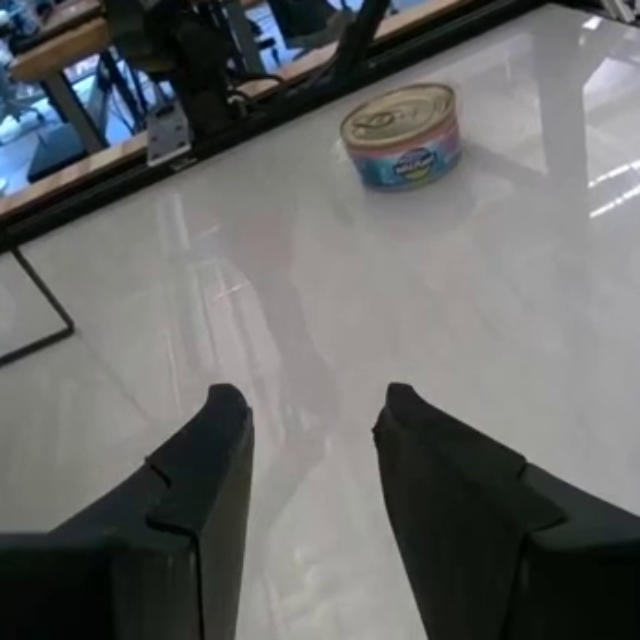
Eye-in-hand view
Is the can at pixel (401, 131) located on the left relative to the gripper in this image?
Nope.
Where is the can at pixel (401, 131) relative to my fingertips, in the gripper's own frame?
Right 0.090 meters, up 0.033 meters, forward 0.342 meters.
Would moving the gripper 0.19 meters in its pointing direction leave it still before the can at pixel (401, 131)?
Yep.
